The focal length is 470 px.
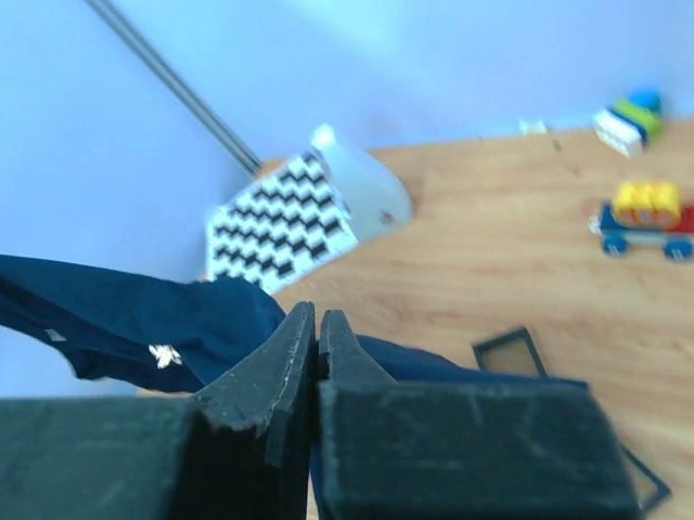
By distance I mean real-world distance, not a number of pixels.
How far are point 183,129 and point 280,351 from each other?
1017 millimetres

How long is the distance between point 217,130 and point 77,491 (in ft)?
3.657

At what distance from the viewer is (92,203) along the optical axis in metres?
0.858

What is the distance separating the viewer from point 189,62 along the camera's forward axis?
923 mm

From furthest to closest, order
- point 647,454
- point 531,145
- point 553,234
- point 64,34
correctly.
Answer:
1. point 64,34
2. point 531,145
3. point 553,234
4. point 647,454

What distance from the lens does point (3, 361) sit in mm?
754

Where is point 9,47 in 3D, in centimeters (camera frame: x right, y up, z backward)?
(-55.2, 34.8, -73.9)

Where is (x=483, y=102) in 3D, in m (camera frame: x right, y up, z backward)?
(0.222, 0.258, -0.761)

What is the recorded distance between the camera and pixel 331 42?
765 mm

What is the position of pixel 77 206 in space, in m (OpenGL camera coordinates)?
(-0.494, 0.099, -0.837)

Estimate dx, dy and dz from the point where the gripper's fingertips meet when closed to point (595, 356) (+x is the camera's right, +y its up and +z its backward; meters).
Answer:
(0.289, -0.092, -0.377)

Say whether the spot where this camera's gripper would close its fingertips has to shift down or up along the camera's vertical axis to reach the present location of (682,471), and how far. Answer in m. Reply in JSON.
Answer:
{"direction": "down", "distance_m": 0.181}

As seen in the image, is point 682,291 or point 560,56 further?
point 560,56

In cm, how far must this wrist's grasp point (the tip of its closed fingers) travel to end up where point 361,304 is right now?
58.9

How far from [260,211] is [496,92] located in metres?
0.532

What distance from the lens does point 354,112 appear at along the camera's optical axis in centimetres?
88.7

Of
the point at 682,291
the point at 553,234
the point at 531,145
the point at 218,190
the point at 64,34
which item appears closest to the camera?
the point at 682,291

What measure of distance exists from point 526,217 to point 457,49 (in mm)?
271

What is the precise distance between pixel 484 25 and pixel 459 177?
231mm

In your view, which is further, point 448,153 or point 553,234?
point 448,153

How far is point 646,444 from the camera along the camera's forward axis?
461 millimetres

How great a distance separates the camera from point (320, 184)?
95.8cm

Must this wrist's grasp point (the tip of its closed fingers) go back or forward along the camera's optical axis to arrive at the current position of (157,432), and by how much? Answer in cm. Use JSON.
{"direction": "back", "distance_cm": 11.6}

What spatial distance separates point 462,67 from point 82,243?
731 millimetres

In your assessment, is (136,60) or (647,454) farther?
(136,60)

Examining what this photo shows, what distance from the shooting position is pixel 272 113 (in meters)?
0.972

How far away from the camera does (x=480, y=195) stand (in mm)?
735
